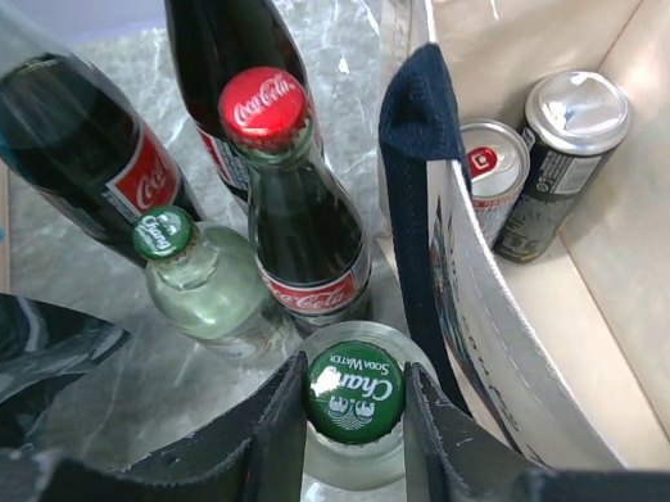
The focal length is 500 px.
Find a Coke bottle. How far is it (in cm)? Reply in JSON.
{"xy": [57, 121], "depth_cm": 20.5}
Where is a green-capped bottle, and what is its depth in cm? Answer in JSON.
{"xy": [353, 397], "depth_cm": 11.0}
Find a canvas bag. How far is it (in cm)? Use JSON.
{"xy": [630, 349], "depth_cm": 36.5}
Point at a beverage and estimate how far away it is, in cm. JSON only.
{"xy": [206, 285], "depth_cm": 25.7}
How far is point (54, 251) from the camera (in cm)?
40.3
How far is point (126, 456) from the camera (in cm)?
35.9
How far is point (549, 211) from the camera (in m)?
0.318
